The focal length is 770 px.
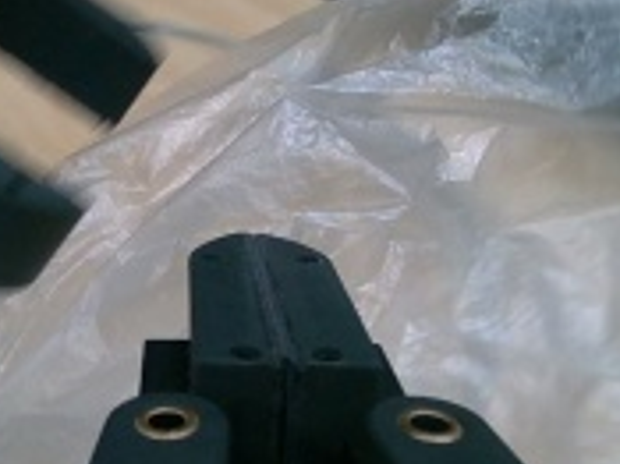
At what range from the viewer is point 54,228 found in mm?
118

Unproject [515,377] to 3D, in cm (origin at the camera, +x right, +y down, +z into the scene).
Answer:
(8.2, 6.0, 33.2)

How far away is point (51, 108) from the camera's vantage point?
0.439 metres

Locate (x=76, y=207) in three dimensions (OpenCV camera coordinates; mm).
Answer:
(-38, -4, 120)

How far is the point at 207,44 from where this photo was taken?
0.519 meters

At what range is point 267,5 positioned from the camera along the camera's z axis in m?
0.570

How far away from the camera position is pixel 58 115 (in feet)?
1.424

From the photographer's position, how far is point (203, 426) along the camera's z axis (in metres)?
0.071

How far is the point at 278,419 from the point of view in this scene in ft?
0.263

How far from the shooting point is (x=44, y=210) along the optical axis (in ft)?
0.379

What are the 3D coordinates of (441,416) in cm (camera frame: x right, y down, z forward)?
(1.2, 1.8, 7.7)

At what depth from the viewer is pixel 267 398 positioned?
0.079 meters
